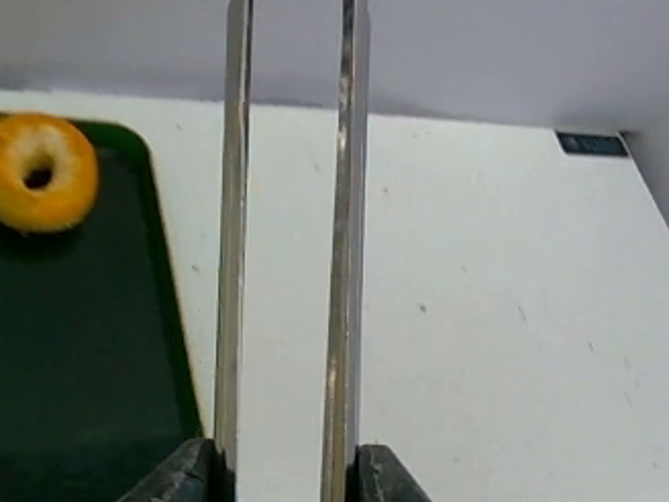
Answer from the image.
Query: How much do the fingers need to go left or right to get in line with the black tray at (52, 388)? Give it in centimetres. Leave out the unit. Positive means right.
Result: -17.2
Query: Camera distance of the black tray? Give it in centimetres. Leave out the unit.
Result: 53.5
